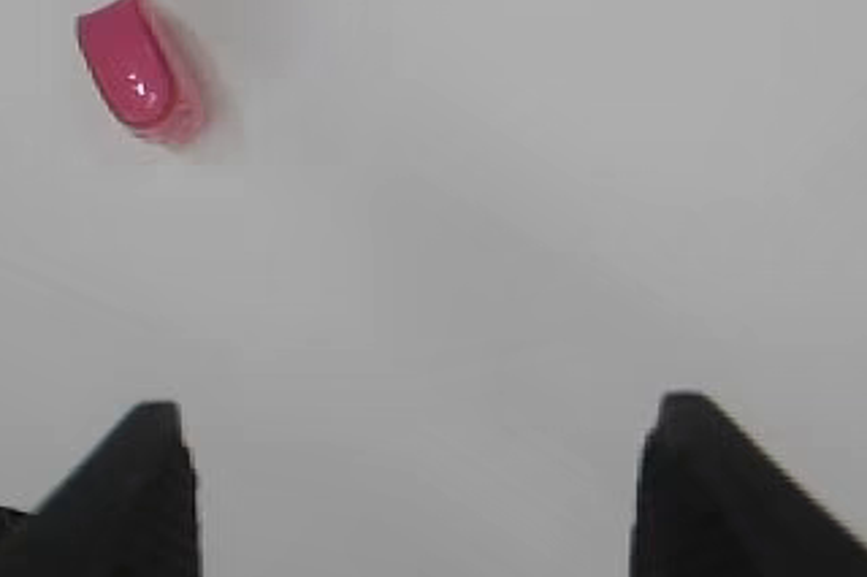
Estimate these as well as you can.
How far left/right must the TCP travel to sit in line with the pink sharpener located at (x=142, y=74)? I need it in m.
left 0.062
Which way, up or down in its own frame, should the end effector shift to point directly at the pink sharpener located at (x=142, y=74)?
down
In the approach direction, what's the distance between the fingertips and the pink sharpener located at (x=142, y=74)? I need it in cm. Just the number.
21.0
